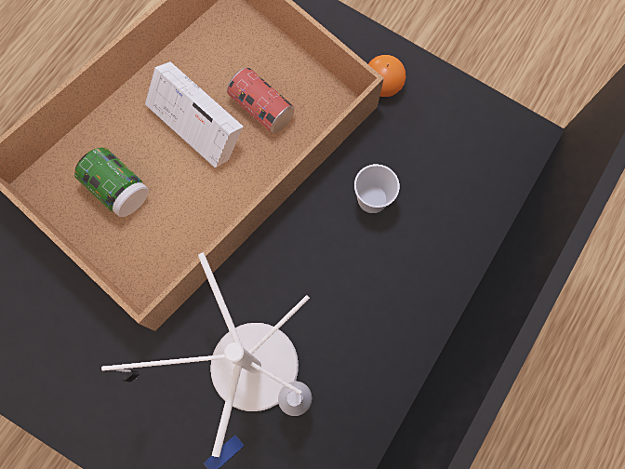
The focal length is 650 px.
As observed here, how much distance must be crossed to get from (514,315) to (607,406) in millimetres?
1417

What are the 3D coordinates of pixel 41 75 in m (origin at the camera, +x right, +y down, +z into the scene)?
(-0.898, -0.526, 2.204)

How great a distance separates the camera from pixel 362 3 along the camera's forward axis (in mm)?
2288

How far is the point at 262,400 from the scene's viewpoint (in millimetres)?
1128

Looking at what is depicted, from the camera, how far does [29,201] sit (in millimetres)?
1225

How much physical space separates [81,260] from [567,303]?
1.530 metres

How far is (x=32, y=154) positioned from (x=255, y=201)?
1.452 feet

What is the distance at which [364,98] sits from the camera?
1.157 metres

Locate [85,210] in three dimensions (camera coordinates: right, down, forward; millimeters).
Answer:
(-419, -44, 1222)

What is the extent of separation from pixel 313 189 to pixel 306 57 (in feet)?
0.914

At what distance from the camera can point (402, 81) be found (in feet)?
4.064

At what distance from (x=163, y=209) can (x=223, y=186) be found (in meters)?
0.119

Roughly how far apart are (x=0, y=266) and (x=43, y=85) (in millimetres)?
1187

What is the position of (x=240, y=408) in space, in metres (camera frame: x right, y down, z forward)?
(-0.124, 0.299, 1.125)

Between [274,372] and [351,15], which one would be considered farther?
[351,15]

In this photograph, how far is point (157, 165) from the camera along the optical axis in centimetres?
124.5

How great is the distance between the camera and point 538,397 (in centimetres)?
195.3

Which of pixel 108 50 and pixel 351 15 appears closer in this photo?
pixel 108 50

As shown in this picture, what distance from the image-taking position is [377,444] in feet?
3.688

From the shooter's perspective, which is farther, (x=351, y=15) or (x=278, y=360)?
(x=351, y=15)

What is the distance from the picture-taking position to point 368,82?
1.205 meters
